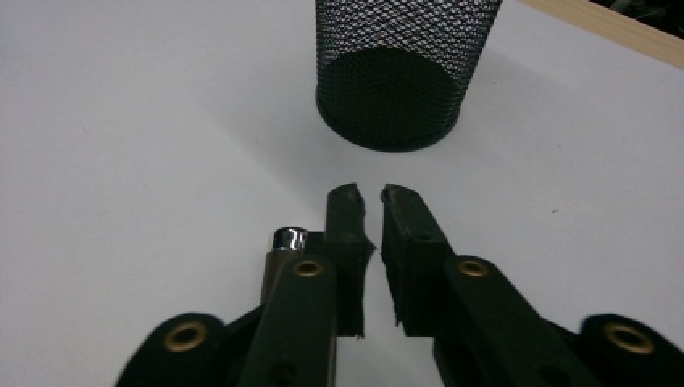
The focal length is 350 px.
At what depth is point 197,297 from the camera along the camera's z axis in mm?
139

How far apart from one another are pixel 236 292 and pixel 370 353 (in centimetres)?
5.7

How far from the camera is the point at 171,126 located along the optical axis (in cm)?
18.9

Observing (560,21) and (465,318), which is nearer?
(465,318)

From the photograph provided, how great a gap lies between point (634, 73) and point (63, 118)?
34.6cm

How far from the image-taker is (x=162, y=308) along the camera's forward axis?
13.6 centimetres

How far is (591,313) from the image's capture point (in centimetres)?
14.0

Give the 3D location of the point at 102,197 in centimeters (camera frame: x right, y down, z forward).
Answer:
(-11.2, 0.2, 16.3)

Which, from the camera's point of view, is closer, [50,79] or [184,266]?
[184,266]

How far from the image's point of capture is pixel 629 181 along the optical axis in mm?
178

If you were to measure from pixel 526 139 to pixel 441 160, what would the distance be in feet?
0.17

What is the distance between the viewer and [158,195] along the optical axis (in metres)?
0.16

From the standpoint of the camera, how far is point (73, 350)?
0.416 ft

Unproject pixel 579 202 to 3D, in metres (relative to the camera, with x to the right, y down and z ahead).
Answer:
(0.117, 0.005, 0.170)

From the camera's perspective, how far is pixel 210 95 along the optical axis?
20.3 cm

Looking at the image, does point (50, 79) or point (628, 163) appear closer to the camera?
point (628, 163)

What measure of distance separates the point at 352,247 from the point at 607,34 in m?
0.33
